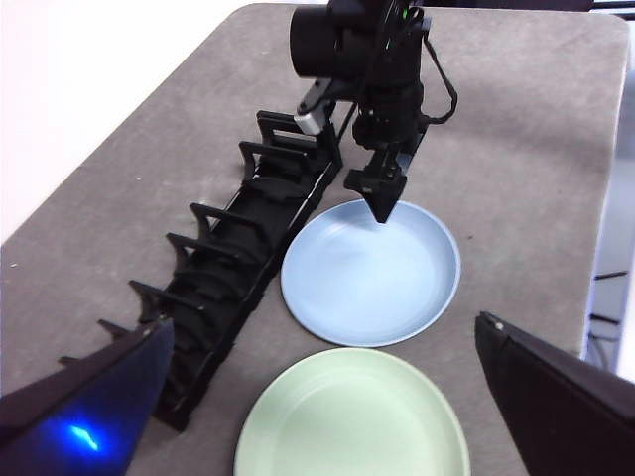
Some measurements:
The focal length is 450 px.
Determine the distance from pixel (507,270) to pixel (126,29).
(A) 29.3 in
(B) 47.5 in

(A) 29.3 in

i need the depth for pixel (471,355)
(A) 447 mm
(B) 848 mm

(A) 447 mm

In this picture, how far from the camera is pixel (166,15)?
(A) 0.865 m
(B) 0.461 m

(A) 0.865 m

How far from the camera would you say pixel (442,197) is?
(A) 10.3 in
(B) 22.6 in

(B) 22.6 in

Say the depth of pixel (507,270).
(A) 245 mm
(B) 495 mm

(B) 495 mm

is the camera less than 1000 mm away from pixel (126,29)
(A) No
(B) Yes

(B) Yes

